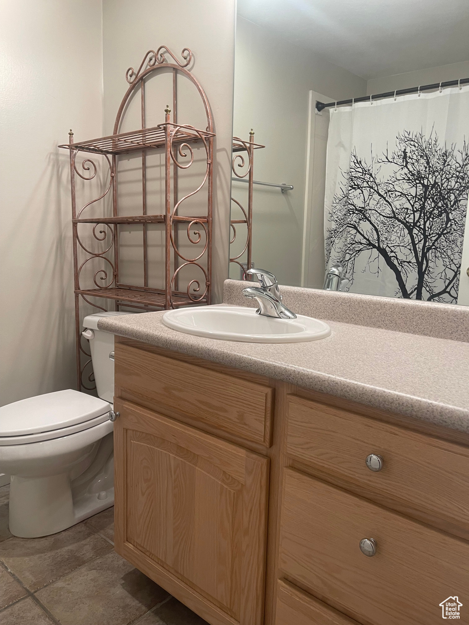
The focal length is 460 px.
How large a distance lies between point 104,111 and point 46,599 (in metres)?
2.01

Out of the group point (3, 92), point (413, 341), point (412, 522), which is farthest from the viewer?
point (3, 92)

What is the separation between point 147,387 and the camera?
123cm

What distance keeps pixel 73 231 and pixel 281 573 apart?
5.24 feet

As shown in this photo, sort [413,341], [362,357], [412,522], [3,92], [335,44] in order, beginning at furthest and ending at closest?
1. [3,92]
2. [335,44]
3. [413,341]
4. [362,357]
5. [412,522]

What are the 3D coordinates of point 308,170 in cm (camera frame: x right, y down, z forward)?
(24, -46, 149)

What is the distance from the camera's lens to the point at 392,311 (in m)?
1.29

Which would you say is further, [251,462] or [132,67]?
[132,67]

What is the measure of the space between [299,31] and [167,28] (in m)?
0.68

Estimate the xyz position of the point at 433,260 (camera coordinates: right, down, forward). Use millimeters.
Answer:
(539, -142, 1245)

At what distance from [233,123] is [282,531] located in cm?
136

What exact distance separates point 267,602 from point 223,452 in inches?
13.3

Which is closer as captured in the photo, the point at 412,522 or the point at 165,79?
the point at 412,522

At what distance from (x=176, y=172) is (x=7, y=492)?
1.53 m

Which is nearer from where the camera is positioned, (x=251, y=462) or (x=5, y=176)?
(x=251, y=462)

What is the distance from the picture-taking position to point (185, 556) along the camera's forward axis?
3.86 ft

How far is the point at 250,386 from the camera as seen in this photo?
979 millimetres

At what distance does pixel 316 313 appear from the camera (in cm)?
146

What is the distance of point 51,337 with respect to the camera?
2.11m

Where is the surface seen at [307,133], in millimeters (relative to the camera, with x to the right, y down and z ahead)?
(236, -574, 1478)

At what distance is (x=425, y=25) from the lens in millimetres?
1199

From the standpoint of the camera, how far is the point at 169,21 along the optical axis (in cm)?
186

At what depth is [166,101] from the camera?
1.91m
